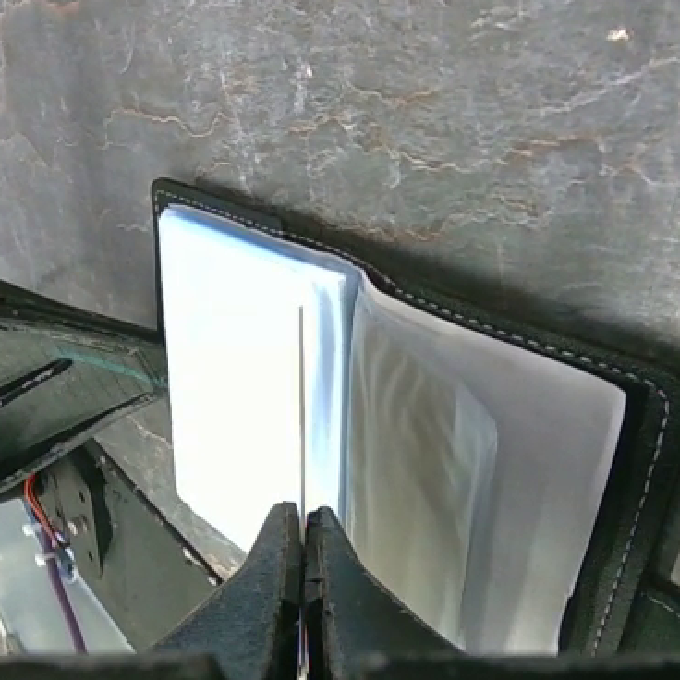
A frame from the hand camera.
What's the lateral misalignment of the black card holder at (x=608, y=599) relative to the jaws?

5.5cm to the right.

